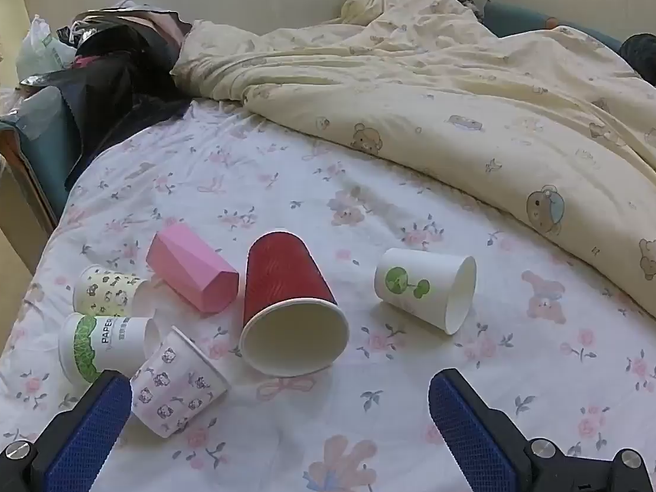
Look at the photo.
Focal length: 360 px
What's the as-the-crow-flies distance from the animal-print cup seen at (107,290) to the green logo seen at (426,290), in centimeters? A rough figure will do.
About 30 centimetres.
distance from camera to the red ribbed cup seen at (288,295), in centimeters? A rough figure will do.
About 26 centimetres.
Estimate the camera's range to the cat-print cup seen at (176,383). In centimeters, please. A rough figure will do.
About 25 centimetres.
Which one's nearer, the pink faceted cup seen at (191,269) or the cream bear-print duvet seen at (500,113)?
The pink faceted cup.
How broad is the pink faceted cup seen at (191,269), in centimeters? A rough figure will do.
About 6 centimetres.
